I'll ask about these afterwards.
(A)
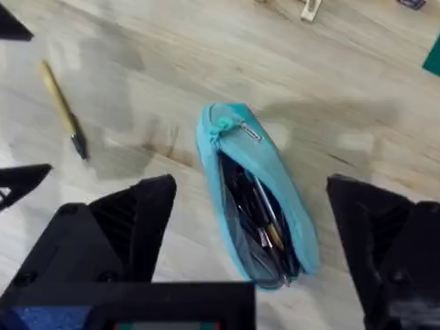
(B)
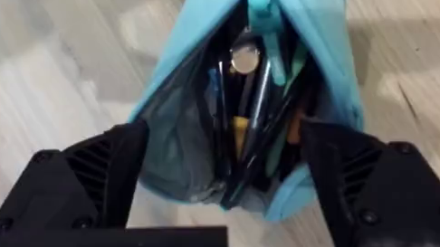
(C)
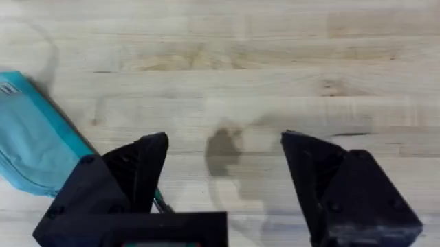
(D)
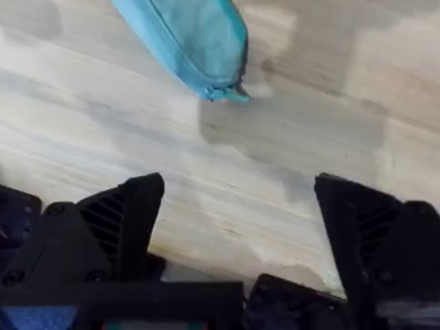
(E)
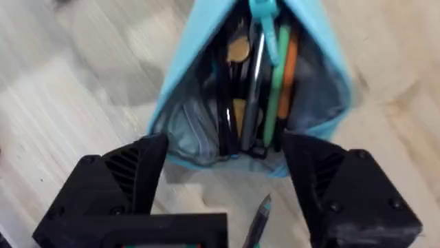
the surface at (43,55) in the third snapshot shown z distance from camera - 43 centimeters
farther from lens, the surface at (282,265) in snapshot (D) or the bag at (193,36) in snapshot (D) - The surface at (282,265) in snapshot (D)
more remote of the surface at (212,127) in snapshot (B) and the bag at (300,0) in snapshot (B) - The surface at (212,127) in snapshot (B)
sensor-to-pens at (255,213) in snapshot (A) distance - 42 centimeters
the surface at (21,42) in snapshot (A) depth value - 49 centimeters
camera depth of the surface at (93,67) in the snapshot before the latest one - 36 centimeters
